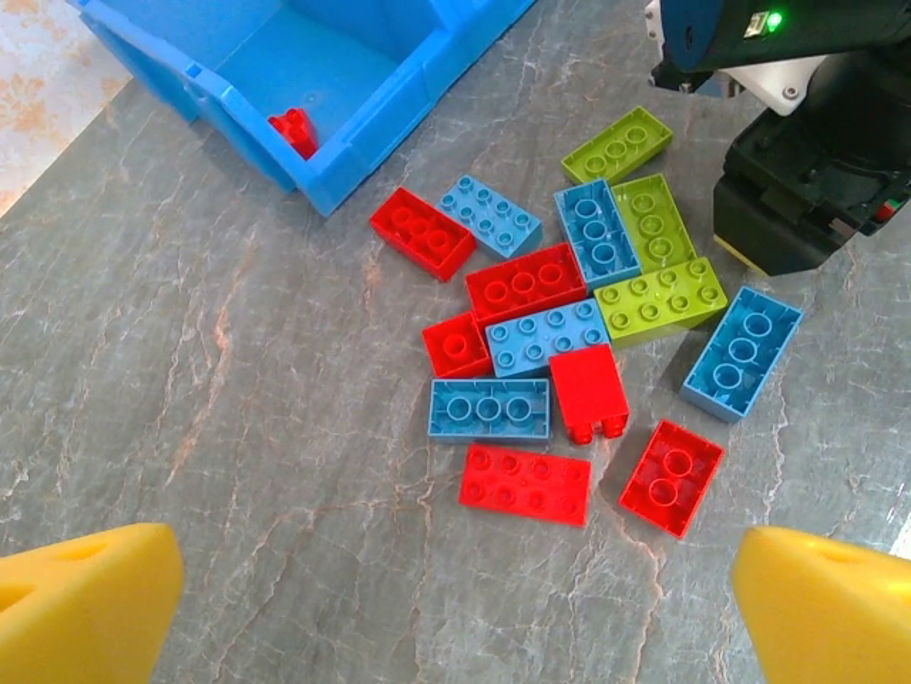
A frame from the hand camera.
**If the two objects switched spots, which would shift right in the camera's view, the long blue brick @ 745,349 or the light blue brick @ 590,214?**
The light blue brick

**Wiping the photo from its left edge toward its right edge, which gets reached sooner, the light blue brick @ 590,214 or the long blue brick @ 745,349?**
The light blue brick

